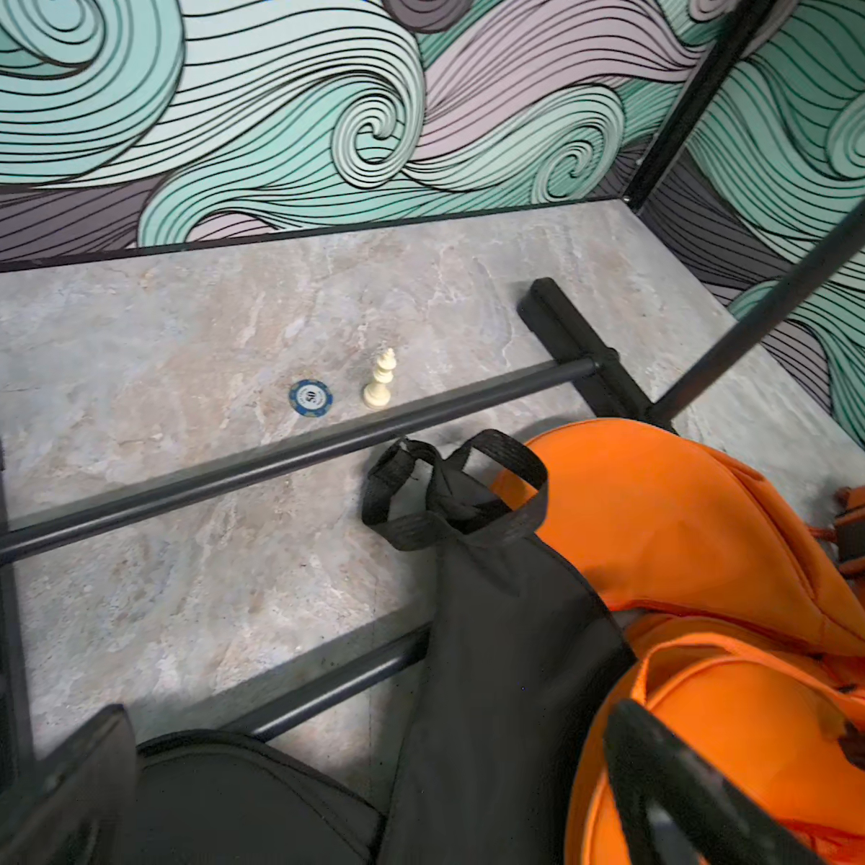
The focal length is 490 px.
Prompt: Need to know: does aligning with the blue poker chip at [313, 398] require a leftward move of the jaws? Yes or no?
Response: yes

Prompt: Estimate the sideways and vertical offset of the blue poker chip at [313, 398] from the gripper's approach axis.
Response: 52 mm left, 84 mm down

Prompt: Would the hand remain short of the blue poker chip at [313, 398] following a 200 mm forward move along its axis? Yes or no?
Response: yes

